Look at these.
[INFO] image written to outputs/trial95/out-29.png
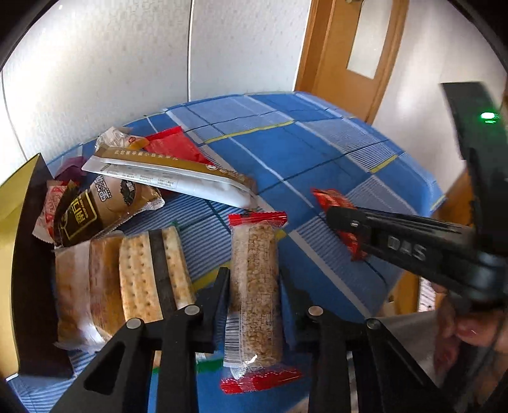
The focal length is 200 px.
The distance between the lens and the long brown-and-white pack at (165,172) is 15.1 cm.
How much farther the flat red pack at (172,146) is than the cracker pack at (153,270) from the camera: 9.1 cm.
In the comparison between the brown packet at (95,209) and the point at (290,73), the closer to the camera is the brown packet at (95,209).
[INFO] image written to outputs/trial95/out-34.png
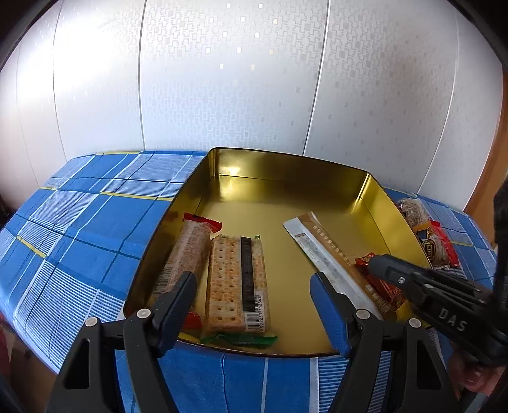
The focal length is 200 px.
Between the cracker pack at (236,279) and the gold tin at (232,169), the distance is 20.9 cm.
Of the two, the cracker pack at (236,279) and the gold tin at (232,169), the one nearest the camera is the cracker pack.
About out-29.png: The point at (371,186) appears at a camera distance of 21.9 cm.
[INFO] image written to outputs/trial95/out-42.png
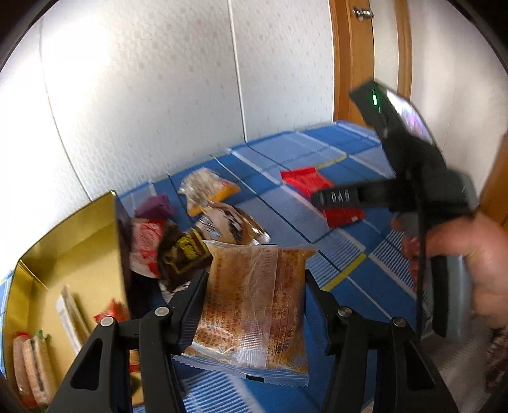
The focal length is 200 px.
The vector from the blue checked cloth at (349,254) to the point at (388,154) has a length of 11.1 cm.
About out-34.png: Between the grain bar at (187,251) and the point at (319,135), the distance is 37.0 cm.
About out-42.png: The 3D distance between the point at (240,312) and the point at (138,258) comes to 13.7 cm.
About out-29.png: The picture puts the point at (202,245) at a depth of 14.4 cm.
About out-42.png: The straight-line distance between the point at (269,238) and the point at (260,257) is 8.9 cm.
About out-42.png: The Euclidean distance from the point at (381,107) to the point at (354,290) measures 15.2 cm.
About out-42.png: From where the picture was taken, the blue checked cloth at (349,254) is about 18.1 cm away.
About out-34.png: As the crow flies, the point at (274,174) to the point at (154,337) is 29.6 cm.
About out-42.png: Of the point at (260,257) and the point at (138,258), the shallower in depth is the point at (260,257).
